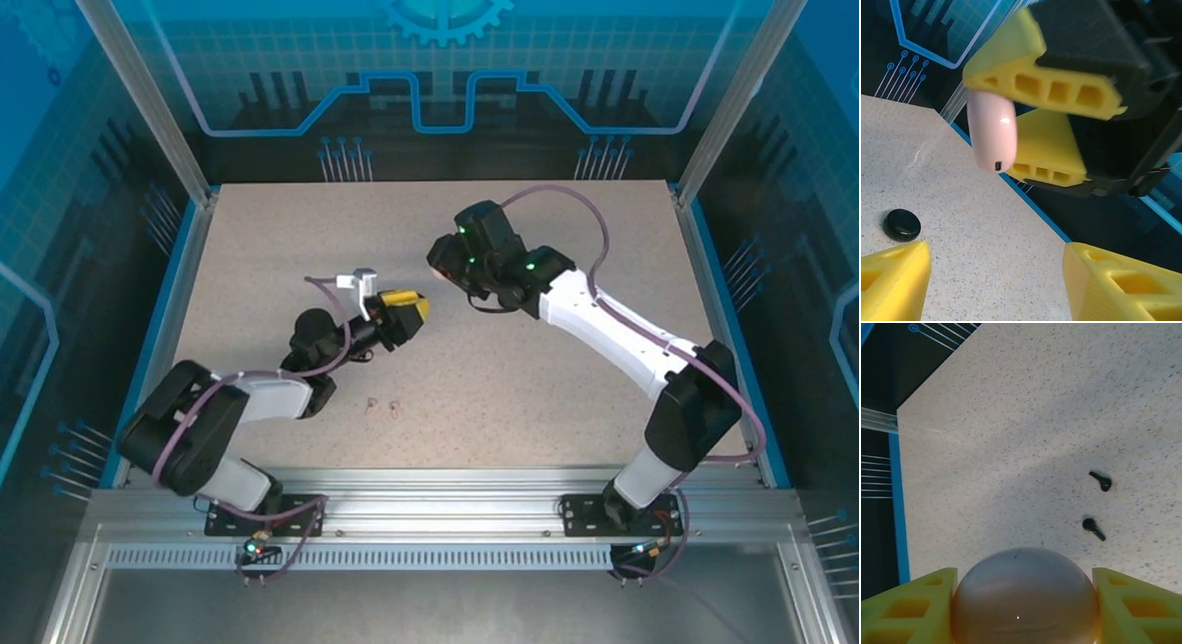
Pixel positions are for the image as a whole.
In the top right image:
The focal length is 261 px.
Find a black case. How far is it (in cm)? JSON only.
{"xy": [902, 225], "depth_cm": 33.4}
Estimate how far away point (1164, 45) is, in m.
0.097
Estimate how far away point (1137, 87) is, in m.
0.089
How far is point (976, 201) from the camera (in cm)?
54.3
